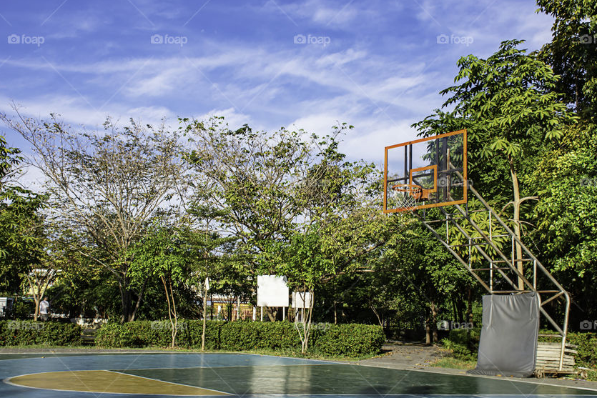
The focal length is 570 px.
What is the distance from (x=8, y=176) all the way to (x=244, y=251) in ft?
36.5

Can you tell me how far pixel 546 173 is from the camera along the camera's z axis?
19.3 m

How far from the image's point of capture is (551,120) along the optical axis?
1745 centimetres

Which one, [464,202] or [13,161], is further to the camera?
[13,161]

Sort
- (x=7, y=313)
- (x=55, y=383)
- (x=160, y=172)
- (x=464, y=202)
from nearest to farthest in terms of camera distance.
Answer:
(x=55, y=383)
(x=464, y=202)
(x=160, y=172)
(x=7, y=313)

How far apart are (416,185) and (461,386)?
575 cm

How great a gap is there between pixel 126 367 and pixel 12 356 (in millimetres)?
5288

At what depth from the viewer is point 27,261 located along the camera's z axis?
22.5 m

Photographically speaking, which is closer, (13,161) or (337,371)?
(337,371)

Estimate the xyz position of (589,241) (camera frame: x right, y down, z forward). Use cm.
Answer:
(778, 113, 1530)

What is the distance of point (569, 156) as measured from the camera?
16612 mm

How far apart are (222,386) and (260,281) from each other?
34.0 feet

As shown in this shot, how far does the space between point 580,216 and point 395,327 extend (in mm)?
25323

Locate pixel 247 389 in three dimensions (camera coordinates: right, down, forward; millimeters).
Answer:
(-1102, 4071, 12257)

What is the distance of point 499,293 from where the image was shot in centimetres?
1912

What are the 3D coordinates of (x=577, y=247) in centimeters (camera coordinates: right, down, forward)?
(753, 131, 1545)

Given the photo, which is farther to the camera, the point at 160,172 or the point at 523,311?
the point at 160,172

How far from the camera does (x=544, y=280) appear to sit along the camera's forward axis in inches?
924

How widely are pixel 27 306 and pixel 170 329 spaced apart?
23.8m

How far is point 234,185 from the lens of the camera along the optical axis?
25263mm

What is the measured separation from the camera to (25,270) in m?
22.9

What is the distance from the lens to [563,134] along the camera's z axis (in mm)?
19361

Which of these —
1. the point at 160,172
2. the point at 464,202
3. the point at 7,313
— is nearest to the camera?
the point at 464,202
